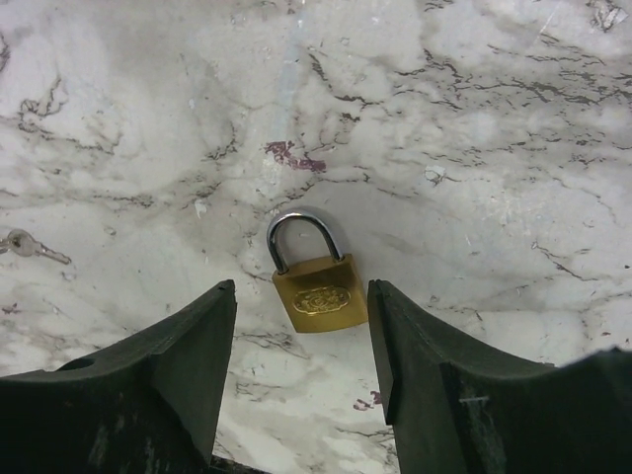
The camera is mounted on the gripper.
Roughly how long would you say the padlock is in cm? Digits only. 5.6
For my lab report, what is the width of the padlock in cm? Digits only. 3.8
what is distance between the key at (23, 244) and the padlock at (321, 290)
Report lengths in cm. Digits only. 16.4
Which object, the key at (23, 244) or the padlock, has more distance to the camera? key
